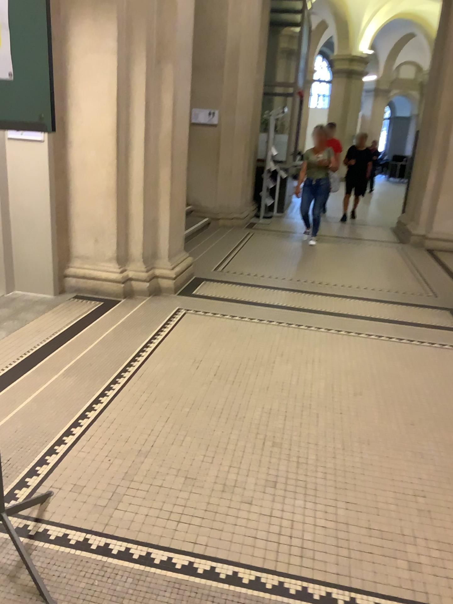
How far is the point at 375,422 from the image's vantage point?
2.76m

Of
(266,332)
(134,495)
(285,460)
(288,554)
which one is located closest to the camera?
(288,554)

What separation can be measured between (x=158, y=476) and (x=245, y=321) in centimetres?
211

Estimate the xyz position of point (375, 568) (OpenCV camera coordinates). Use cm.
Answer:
(54, 99, 182)

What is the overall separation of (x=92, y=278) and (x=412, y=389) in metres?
2.83

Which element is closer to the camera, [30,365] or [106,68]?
[30,365]

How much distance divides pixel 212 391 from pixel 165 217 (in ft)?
7.04

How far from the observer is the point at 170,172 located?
15.0ft

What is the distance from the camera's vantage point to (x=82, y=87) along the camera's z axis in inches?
160

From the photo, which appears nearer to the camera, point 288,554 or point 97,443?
point 288,554

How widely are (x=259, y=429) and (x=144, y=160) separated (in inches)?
107

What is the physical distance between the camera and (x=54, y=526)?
1.89 metres

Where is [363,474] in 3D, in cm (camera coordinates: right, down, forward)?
(63, 82, 231)

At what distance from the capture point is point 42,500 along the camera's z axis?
6.56ft

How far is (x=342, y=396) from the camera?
304cm

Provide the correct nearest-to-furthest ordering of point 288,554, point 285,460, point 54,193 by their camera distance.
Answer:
point 288,554, point 285,460, point 54,193

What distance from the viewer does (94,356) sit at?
3.29 meters

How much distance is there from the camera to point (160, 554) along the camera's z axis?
1.80 meters

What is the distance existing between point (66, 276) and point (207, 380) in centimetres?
205

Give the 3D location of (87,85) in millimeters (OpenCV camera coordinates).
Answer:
(-1119, -1703, 4059)

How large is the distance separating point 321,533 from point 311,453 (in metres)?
0.53

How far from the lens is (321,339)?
12.8ft

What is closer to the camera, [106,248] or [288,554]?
[288,554]
